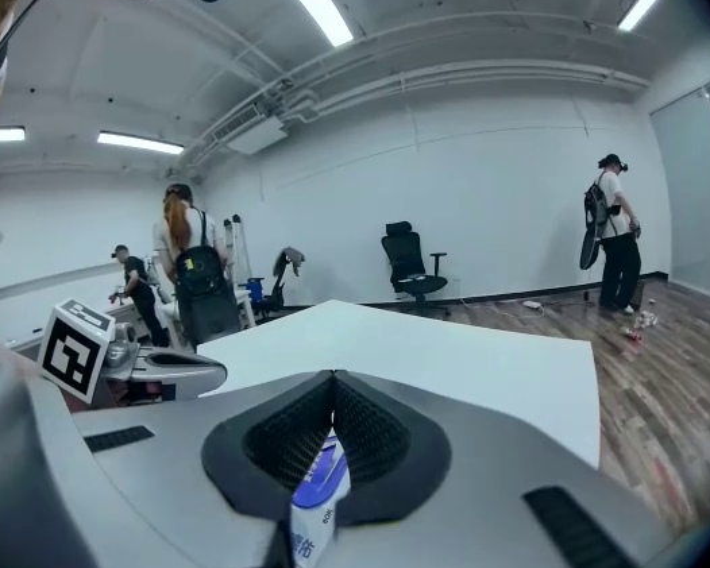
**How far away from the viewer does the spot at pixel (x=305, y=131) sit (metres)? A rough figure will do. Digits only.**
2.44

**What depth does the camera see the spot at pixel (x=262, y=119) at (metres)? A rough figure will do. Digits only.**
1.91

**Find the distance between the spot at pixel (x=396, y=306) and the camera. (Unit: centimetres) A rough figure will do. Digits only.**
264

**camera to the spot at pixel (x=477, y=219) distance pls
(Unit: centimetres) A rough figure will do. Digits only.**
219

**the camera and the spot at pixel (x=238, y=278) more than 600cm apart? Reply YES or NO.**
NO

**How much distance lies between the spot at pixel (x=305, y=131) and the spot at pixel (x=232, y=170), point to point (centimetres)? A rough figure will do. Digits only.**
160

